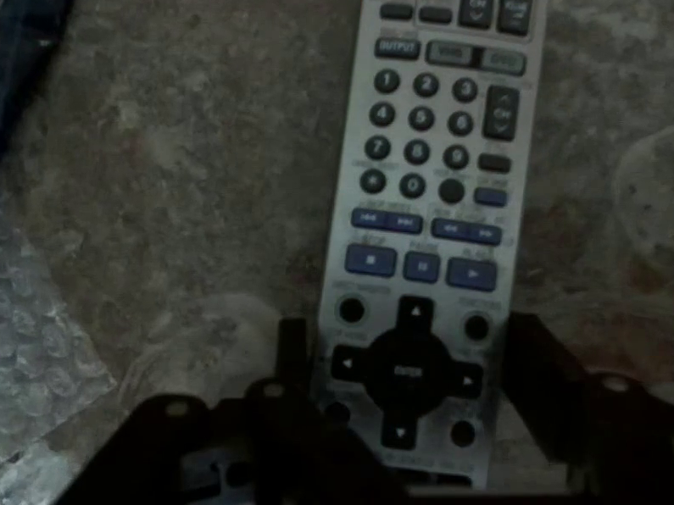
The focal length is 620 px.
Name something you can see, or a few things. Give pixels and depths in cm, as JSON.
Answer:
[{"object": "remote", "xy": [433, 203], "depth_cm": 16.6}, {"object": "small side table", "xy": [191, 124], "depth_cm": 18.8}]

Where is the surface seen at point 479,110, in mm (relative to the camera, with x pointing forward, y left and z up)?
(169, -37, 38)

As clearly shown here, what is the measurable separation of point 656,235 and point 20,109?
0.194 metres

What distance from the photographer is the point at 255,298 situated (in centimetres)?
18.5

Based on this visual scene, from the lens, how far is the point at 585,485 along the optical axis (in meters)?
0.104

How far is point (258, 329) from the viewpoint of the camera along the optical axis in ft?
0.605

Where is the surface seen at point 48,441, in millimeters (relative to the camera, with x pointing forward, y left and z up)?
(183, 88, -58)

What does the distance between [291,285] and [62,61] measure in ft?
0.327

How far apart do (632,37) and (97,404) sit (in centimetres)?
19.2

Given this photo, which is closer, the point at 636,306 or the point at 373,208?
the point at 373,208

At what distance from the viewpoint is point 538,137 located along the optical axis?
0.189 meters

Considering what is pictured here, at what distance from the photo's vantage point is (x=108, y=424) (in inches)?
7.23

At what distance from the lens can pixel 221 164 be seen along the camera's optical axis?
0.615 feet

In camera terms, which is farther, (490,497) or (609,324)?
(609,324)

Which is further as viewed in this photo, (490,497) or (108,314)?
(108,314)

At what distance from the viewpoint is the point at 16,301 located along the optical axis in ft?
0.606

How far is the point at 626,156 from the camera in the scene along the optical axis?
18.8 cm

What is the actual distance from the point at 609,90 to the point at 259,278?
0.381ft
